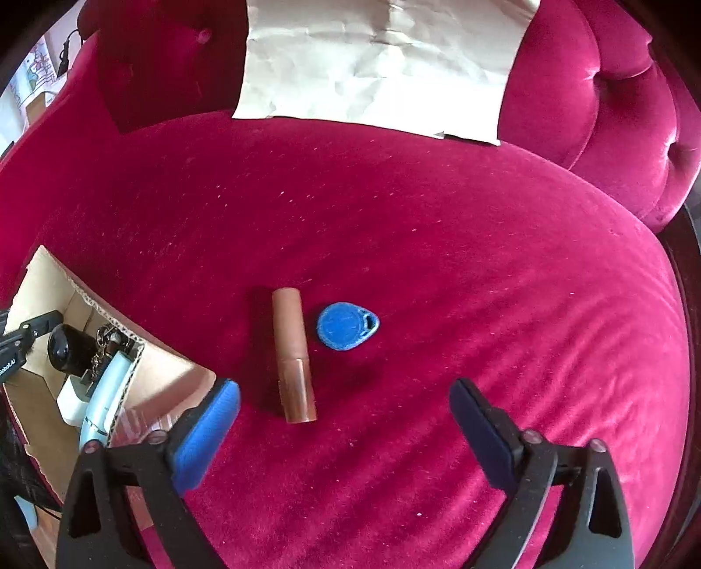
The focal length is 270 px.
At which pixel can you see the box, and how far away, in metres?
[153,372], 0.088 metres

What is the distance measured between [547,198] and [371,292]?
0.208m

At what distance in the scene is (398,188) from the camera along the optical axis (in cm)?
19.2

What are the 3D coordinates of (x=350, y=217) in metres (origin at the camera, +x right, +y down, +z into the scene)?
(0.002, -0.060, 0.181)

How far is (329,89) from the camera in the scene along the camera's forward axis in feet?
0.753

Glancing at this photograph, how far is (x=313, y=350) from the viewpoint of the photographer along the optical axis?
0.148m

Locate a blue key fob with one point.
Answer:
[345, 326]

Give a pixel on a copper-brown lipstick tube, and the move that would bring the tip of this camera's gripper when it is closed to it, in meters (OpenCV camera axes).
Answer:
[293,355], offset (-0.029, -0.009, 0.005)

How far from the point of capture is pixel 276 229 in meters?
0.180

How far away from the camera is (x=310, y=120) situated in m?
0.237

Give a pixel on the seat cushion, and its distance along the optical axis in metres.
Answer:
(482, 262), 0.166 metres

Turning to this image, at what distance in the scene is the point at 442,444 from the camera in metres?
0.126

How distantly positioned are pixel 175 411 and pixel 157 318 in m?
0.082

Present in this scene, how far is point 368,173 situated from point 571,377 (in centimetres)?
22.1

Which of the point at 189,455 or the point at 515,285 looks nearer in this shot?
the point at 189,455

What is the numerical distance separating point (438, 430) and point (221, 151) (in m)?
0.305

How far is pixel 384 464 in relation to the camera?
124 millimetres

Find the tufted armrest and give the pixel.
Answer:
[614,101]

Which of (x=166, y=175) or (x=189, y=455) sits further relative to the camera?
(x=166, y=175)

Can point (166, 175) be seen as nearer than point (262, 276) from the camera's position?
No

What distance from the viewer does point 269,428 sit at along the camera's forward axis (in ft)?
0.432

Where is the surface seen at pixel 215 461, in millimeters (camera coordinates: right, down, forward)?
(-77, 94, 123)
